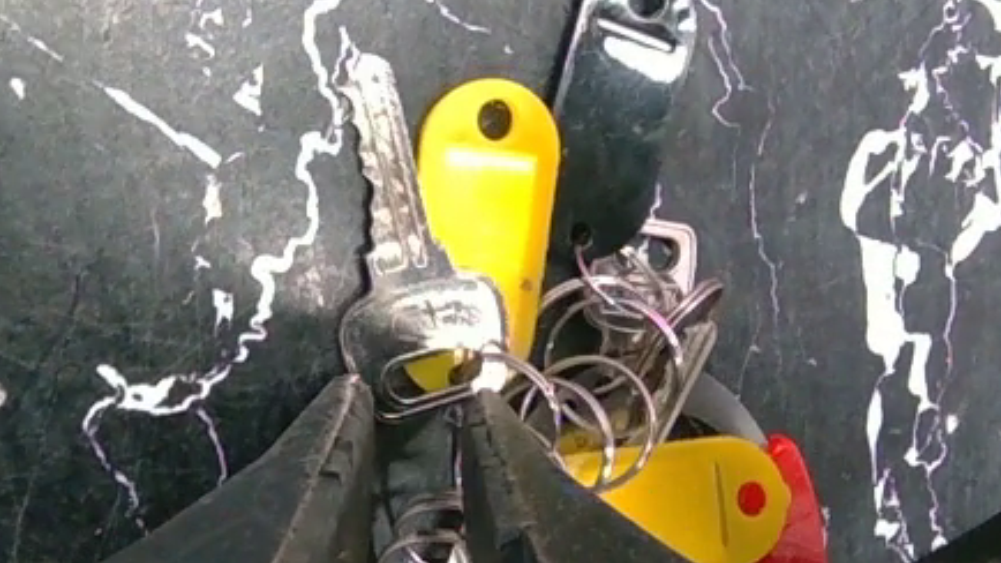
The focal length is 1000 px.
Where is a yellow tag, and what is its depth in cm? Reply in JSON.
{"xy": [706, 497], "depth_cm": 16.4}
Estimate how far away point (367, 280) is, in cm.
14.8
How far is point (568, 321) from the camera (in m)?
0.161
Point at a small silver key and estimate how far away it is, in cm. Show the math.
Position in the image: (427, 308)
Edges: (343, 71), (429, 351)
Span in pixels = sqrt((429 - 343)^2 + (351 - 71)^2) = 293 px
True span ≈ 4.2 cm
Depth = focal length * true span / span in pixels = 1000 * 4.2 / 293 = 14.3 cm
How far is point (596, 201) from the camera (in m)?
0.159
